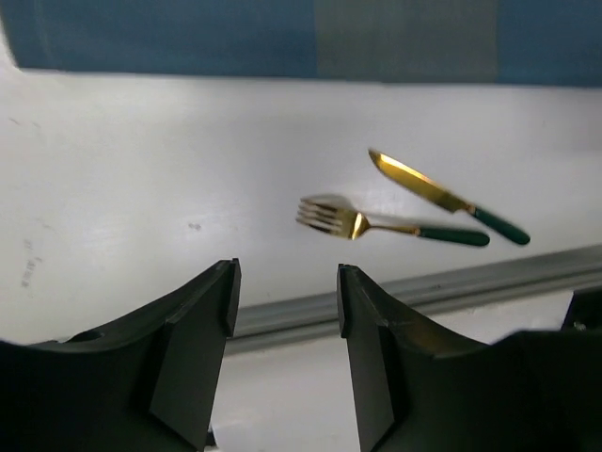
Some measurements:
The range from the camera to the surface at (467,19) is 26 centimetres.
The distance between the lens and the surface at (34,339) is 29 centimetres.
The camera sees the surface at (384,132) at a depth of 29 centimetres.
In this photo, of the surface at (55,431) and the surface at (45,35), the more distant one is the surface at (45,35).
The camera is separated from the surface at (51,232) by 26 centimetres.
